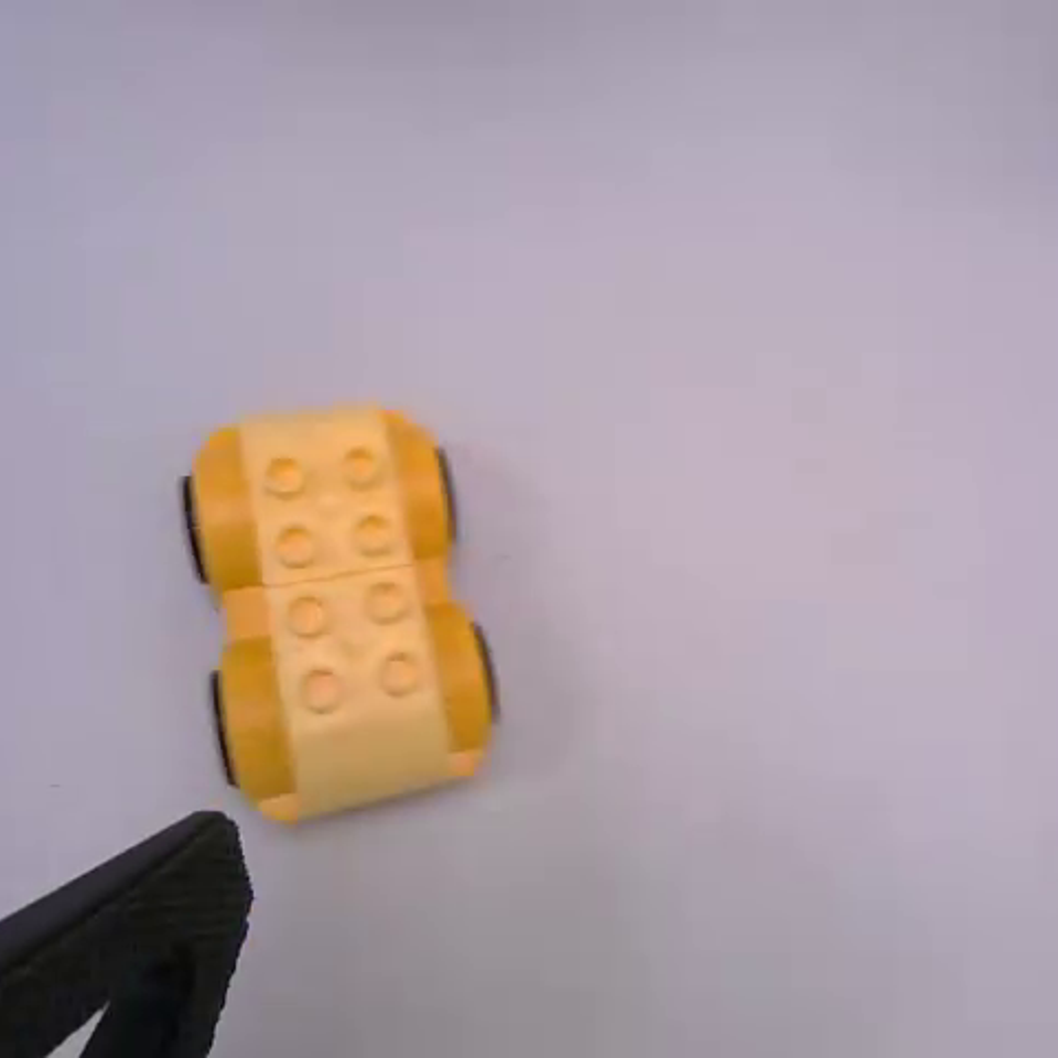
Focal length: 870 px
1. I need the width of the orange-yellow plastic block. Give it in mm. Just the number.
49
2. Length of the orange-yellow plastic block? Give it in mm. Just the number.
89
